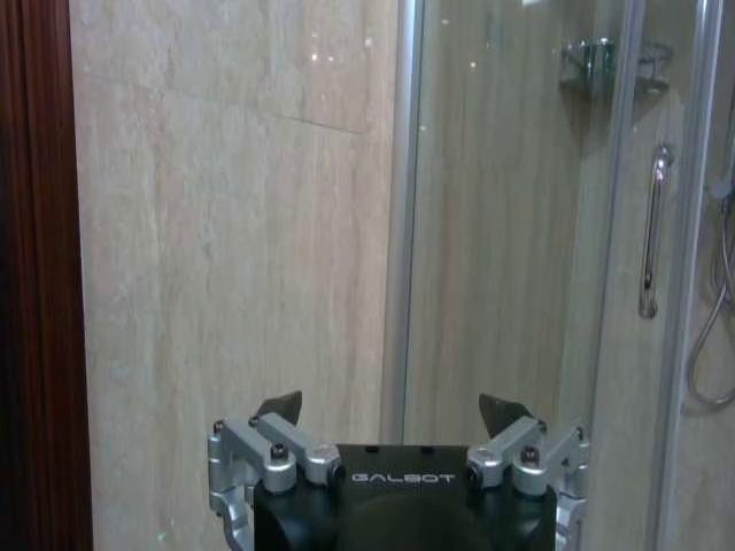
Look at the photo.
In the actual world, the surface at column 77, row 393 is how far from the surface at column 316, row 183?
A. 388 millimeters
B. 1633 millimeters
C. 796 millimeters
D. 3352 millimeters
A

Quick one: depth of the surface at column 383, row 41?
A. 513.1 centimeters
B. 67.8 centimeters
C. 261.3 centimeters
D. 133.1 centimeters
B

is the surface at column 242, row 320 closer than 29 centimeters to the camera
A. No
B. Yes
A

